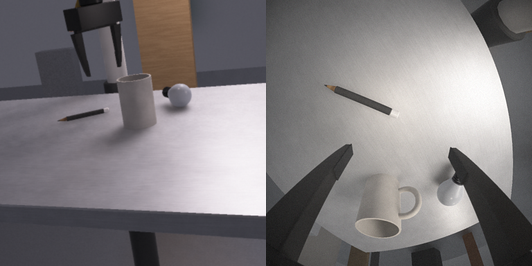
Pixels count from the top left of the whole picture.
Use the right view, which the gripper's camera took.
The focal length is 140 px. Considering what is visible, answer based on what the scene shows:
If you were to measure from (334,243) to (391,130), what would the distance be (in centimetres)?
273.3

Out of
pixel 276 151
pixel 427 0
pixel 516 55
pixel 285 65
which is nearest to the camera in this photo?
pixel 427 0

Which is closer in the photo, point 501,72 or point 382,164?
point 382,164

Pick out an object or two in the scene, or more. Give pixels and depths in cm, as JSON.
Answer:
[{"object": "mug", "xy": [384, 207], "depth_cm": 16.8}, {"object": "bulb", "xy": [450, 191], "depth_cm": 20.5}, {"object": "pen", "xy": [364, 100], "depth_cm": 17.8}]

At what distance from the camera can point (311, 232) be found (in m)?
0.787

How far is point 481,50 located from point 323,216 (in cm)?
53.7

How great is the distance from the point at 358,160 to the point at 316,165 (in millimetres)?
95

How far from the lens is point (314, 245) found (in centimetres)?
132.3

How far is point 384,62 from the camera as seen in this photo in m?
0.169

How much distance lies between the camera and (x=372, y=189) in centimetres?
20.0

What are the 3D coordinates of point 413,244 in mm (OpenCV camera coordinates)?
(54, 403, 370)

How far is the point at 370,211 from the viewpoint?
0.520ft

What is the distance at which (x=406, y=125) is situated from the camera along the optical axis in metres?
0.203

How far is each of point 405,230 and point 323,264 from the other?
2.363m

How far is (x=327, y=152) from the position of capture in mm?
221

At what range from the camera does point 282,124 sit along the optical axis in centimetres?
20.0

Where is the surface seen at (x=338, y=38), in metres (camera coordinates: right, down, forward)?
(-0.088, -0.139, 0.151)

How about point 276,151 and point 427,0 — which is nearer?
point 427,0
